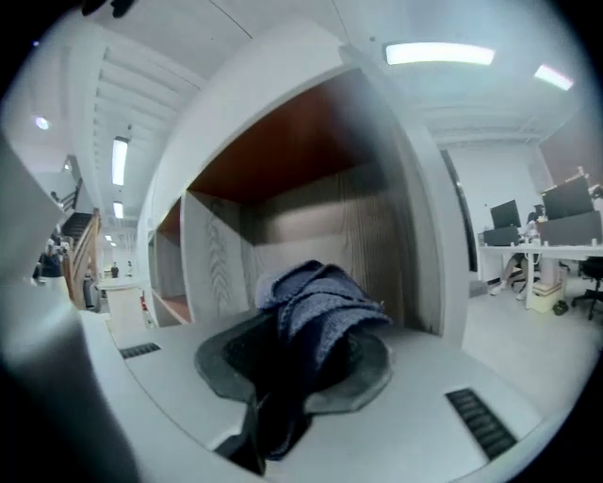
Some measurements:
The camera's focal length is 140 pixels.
### Let me check the distance from point (360,110) to point (399,283). (Unit: millimeters) Tell me briefly.
Straight-line distance, point (360,110) to point (399,283): 195 millimeters.

### How far into the scene is point (212,184), counting from the camera? (Unit: millimeters) Use a full sentence.
The camera sees point (212,184) at a depth of 181 millimeters.

### What's the front-to-back distance from point (360,110) to point (350,166), relative to the camera? (Unit: millimeters) Use a full sentence.
The front-to-back separation from point (360,110) back to point (350,166) is 91 millimeters.

### What's the length of the vector from point (350,166) to point (212,184)? (Unit: millimeters) Use a full sentence.
The distance of point (350,166) from point (212,184) is about 199 millimeters.

### Is point (399,241) in excess of 200 millimeters from the lens?
no

### Find the real distance, not the image one, between point (385,289) and point (380,195). (Unit: millimeters) Use a full sentence.
Point (380,195) lies at a distance from point (385,289) of about 125 millimeters.

